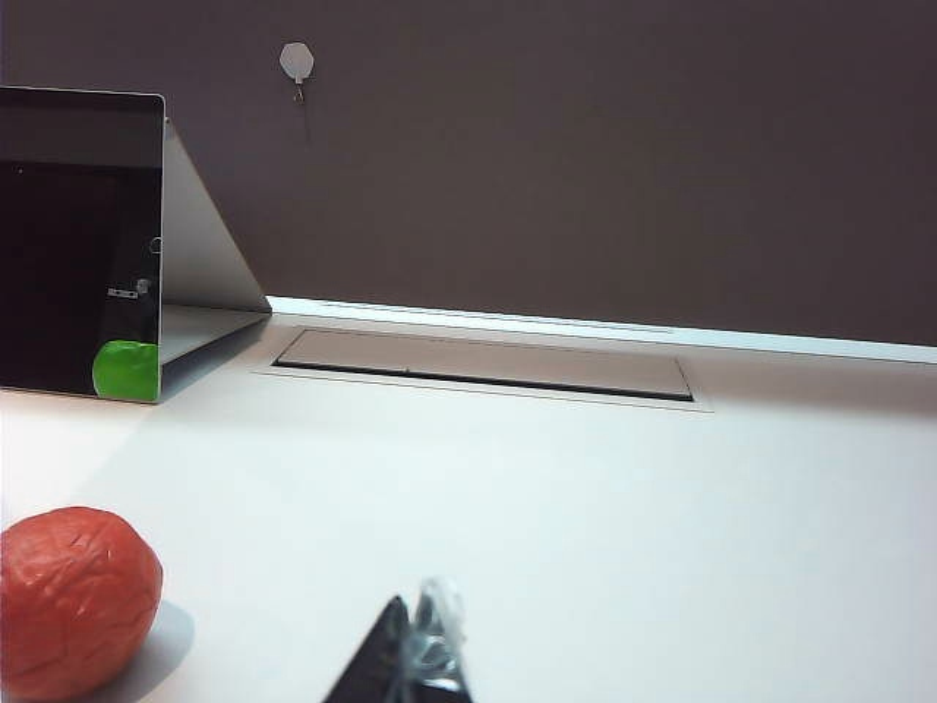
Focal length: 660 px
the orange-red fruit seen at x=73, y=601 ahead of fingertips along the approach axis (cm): 10
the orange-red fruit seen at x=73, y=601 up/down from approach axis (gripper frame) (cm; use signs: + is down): 14
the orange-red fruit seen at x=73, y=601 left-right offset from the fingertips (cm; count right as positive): -15
